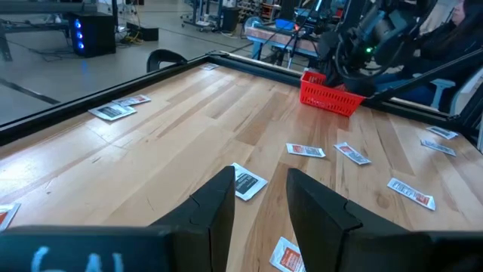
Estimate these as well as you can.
<question>If a spotlight sweeping sideways lit the red-printed packet @ 285,259 first and then the thin white packet @ 423,199, which way was it moving, left or right?
(a) left
(b) right</question>
<answer>b</answer>
<question>If a depth map placed the thin white packet @ 423,199 at the distance where the red-printed packet @ 285,259 really is, would the mapped distance for the thin white packet @ 423,199 be too low or too high?
(a) too low
(b) too high</question>
<answer>a</answer>
<question>Which of the thin white packet @ 423,199 or the red-printed packet @ 285,259 does not have the other one to its left, from the camera's view?
(a) the thin white packet
(b) the red-printed packet</question>
<answer>b</answer>
<question>Were both items moved onto the same ray from the camera without changing their distances, which would be the occluder, the red-printed packet @ 285,259 or the thin white packet @ 423,199?
(a) the thin white packet
(b) the red-printed packet</question>
<answer>b</answer>
